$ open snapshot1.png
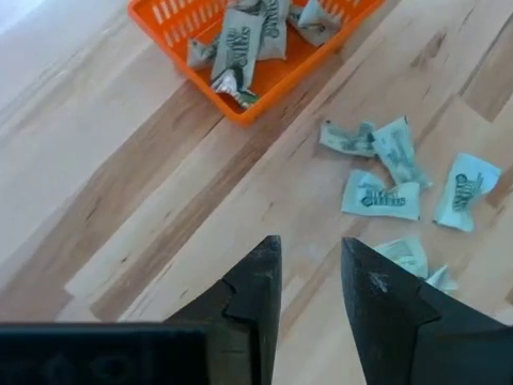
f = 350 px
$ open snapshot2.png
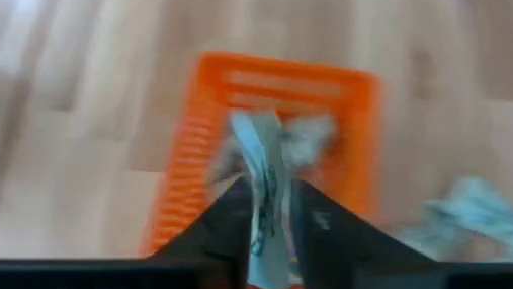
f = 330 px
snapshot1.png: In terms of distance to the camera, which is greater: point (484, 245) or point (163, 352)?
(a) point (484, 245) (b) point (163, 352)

a

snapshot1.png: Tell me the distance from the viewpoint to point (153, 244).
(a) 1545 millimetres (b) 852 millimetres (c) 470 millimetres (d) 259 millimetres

d

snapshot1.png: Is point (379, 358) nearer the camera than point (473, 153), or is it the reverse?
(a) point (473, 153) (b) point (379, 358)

b

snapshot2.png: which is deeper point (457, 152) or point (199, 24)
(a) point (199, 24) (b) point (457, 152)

a

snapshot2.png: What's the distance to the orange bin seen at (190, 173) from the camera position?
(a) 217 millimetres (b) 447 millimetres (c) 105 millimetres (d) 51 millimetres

a

